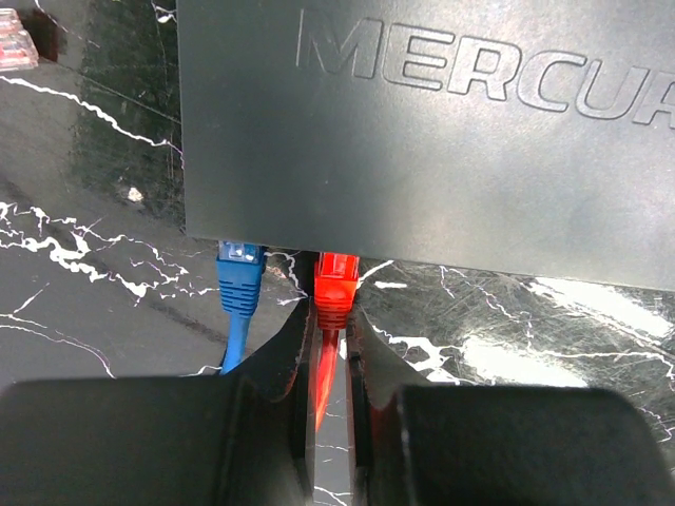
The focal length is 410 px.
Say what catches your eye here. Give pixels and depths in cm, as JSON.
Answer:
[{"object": "switch box", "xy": [422, 148], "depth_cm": 9.5}, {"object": "table", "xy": [85, 274], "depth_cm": 14.2}, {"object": "red plug", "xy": [335, 283], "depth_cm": 12.9}]

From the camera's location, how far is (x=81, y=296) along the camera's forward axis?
14.7 cm

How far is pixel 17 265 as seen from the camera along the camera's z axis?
13.9 centimetres

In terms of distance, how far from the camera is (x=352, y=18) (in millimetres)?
81

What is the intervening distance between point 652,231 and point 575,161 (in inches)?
1.29

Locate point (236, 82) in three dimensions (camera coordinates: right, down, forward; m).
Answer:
(-0.022, -0.037, 0.087)

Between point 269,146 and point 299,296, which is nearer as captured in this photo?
point 269,146

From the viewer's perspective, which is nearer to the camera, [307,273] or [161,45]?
[161,45]

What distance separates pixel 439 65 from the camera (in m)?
0.09

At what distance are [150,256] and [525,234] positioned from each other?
0.384 feet

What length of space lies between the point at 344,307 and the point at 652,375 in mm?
147

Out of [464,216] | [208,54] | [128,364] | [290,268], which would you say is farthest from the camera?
[128,364]

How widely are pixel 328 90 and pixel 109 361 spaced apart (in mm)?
142

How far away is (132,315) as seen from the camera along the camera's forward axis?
0.15 metres

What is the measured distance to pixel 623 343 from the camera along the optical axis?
167mm

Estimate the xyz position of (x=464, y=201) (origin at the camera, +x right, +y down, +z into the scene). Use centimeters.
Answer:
(3.1, -1.4, 10.2)

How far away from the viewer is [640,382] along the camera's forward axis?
180 mm

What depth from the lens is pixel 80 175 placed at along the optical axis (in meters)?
0.12
